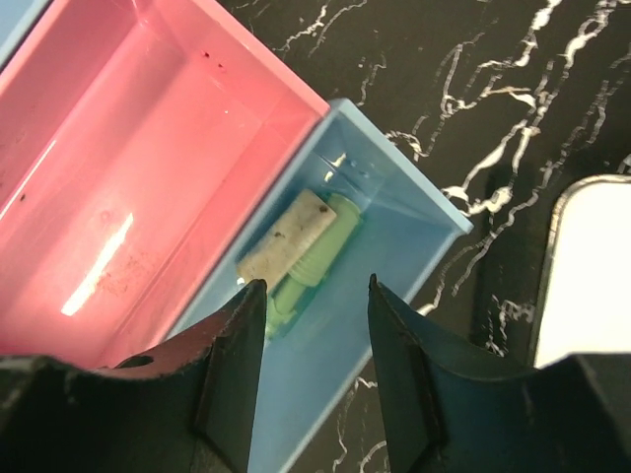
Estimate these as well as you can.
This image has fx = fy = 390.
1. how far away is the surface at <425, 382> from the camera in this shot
2.7 inches.
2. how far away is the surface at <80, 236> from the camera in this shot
6.8 inches.
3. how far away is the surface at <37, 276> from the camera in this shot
6.7 inches.
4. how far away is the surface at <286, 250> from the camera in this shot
7.4 inches.
